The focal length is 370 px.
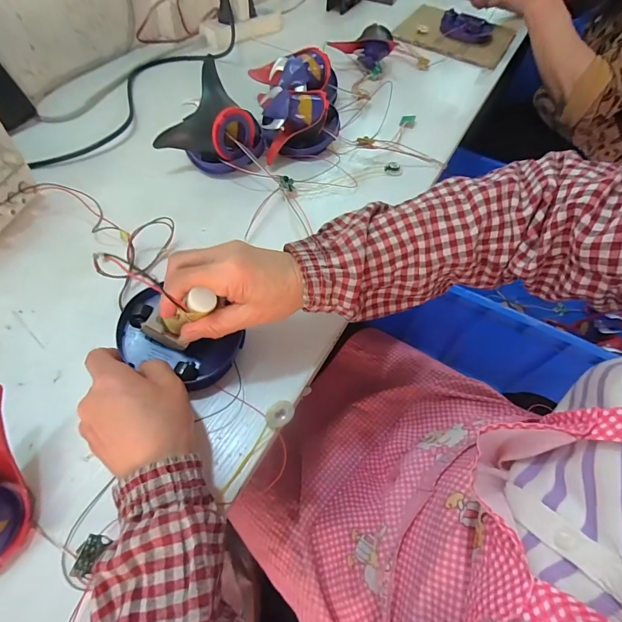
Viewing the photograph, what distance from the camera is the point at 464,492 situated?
345mm

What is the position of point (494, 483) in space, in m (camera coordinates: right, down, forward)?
(0.140, 0.133, 0.284)

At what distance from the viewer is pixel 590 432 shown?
233mm

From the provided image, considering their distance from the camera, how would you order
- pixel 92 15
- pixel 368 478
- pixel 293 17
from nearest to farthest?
pixel 368 478, pixel 92 15, pixel 293 17

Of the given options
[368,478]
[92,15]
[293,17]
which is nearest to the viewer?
[368,478]

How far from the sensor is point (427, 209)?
0.991ft

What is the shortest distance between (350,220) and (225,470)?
0.24 meters

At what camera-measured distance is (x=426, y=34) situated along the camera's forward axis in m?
0.79

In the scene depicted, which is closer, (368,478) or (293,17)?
(368,478)

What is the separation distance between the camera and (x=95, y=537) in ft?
0.82

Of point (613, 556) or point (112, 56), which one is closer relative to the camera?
point (613, 556)

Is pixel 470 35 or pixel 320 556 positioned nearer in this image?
pixel 320 556

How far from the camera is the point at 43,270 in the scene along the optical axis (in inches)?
15.28

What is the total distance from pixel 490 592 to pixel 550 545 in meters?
0.05

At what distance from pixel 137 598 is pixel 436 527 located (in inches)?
10.13

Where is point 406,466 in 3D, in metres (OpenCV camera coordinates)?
(0.111, 0.183, 0.431)

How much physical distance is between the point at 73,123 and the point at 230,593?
0.73 metres

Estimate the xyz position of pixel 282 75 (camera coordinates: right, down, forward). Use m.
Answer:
(-0.042, -0.347, 0.548)

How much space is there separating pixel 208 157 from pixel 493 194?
350 mm

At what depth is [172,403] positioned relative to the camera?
260mm

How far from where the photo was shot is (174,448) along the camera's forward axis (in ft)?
0.79

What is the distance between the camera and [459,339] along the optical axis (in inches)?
27.51

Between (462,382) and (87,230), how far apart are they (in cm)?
52.3
